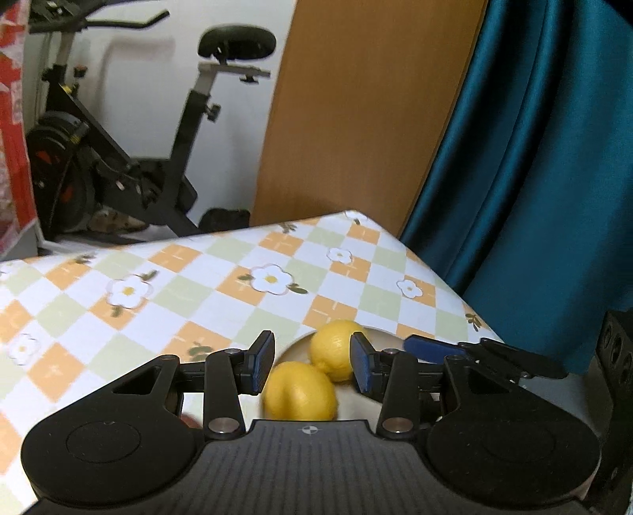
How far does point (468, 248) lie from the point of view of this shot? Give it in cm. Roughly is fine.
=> 51 cm
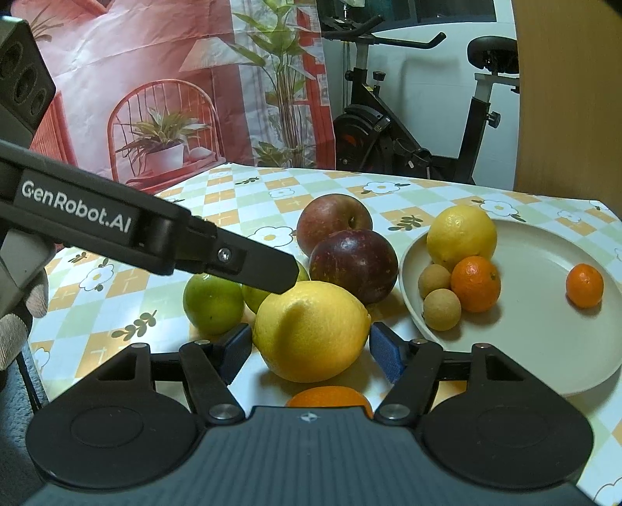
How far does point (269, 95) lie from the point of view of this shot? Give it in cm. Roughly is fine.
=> 99 cm
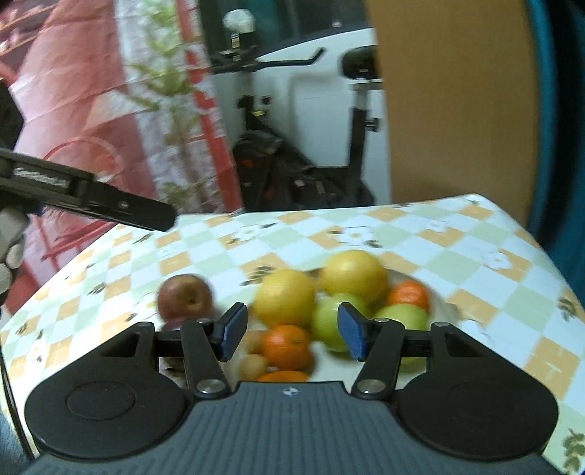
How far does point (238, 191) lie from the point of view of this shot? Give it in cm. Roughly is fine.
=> 142 cm
